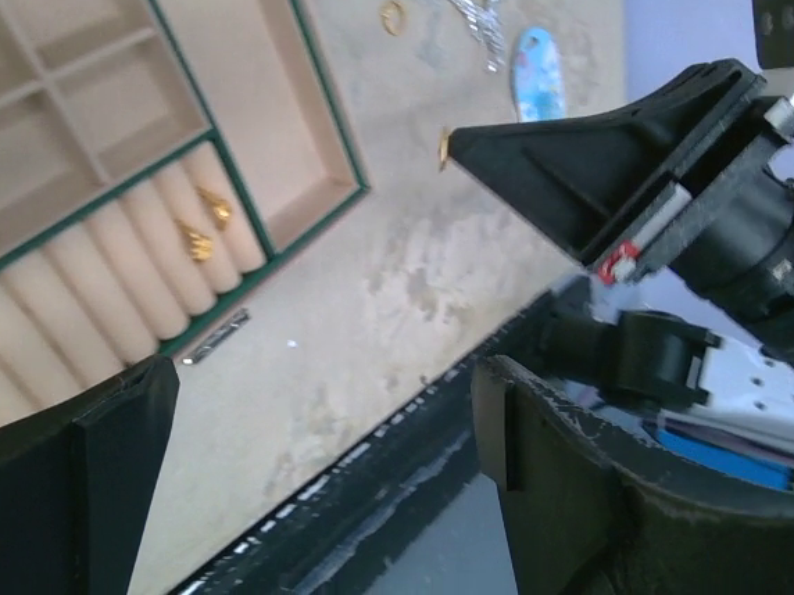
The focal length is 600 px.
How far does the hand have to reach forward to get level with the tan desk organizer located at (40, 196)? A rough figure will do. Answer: Approximately 0.08 metres.
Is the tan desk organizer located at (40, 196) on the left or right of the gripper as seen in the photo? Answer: The tan desk organizer located at (40, 196)? left.
